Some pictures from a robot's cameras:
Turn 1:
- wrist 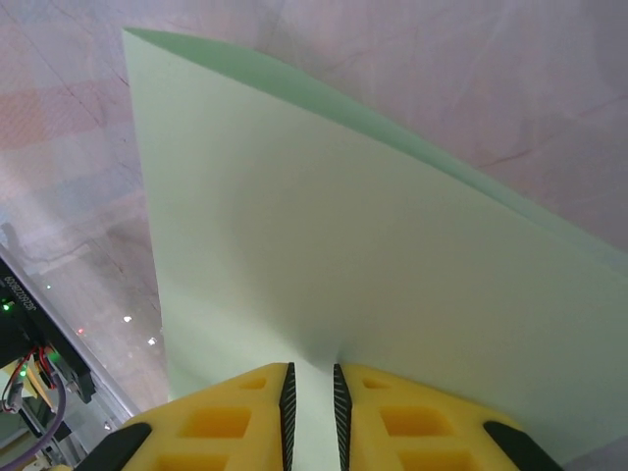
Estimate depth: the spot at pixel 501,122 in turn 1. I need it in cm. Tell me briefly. 4.8 centimeters from the camera.
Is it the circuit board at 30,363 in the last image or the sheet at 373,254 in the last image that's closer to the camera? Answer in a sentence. The sheet is closer to the camera.
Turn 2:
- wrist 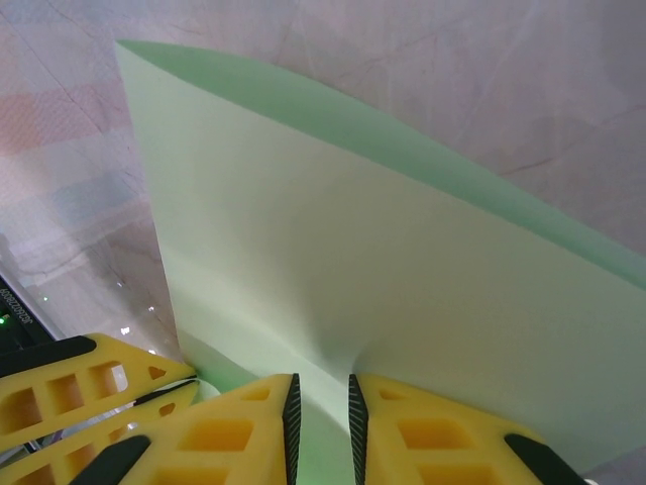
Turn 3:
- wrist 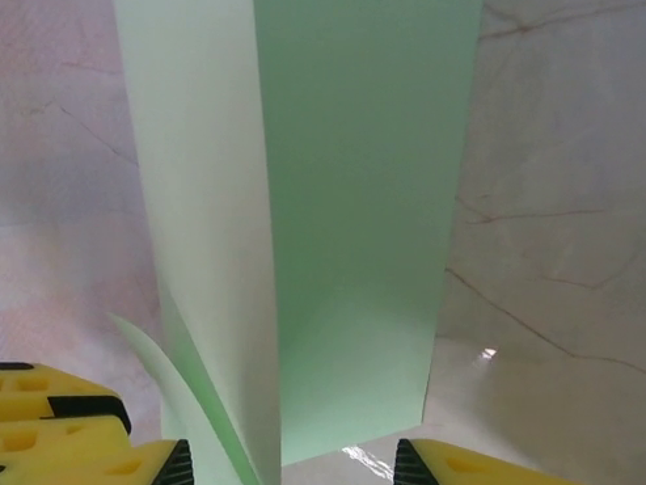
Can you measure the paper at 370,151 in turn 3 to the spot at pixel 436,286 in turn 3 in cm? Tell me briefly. Just about 2.8 centimeters.
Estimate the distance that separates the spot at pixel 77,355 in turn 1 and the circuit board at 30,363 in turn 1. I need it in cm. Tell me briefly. Estimated: 9.2 centimeters.
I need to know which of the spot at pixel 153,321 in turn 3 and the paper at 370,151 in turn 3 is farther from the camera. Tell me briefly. The spot at pixel 153,321 in turn 3.
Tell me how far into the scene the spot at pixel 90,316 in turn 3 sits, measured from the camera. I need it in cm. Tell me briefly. Depth: 21.3 centimeters.
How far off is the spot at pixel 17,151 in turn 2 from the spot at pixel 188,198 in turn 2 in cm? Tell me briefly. Looks like 13.2 centimeters.
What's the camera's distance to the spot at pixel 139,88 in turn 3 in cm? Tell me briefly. About 14.0 centimeters.
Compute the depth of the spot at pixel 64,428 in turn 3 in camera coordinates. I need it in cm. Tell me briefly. About 13.3 centimeters from the camera.
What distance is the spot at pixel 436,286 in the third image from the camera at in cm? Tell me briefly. Roughly 9.9 centimeters.
